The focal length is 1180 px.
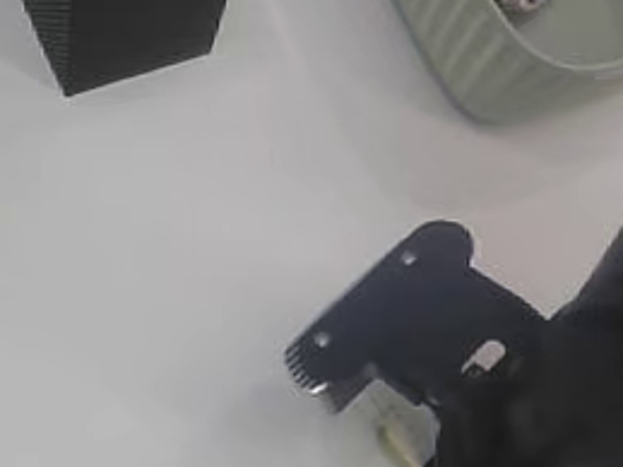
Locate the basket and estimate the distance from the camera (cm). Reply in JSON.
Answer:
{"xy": [614, 30], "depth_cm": 61.9}

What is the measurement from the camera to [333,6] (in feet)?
1.893

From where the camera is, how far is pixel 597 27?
0.617m

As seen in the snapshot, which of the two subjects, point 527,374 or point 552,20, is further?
point 552,20

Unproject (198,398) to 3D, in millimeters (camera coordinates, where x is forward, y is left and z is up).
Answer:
(502, 48, -71)

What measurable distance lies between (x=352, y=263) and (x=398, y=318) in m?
0.155

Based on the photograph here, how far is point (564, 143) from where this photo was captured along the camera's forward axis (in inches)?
22.96

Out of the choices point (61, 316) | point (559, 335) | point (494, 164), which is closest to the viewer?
point (559, 335)

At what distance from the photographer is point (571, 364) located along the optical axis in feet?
1.019

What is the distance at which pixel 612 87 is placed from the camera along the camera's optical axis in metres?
0.548

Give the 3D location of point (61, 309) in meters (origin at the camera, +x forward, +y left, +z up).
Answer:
(0.501, 0.106, -0.032)

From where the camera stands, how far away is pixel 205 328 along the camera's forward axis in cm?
51.3

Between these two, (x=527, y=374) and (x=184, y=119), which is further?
(x=184, y=119)

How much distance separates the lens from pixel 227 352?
51.1cm

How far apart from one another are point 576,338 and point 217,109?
0.276m

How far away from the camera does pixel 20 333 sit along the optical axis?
19.47 inches

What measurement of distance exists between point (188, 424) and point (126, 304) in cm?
5.9

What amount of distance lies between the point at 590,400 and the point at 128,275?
0.846 ft
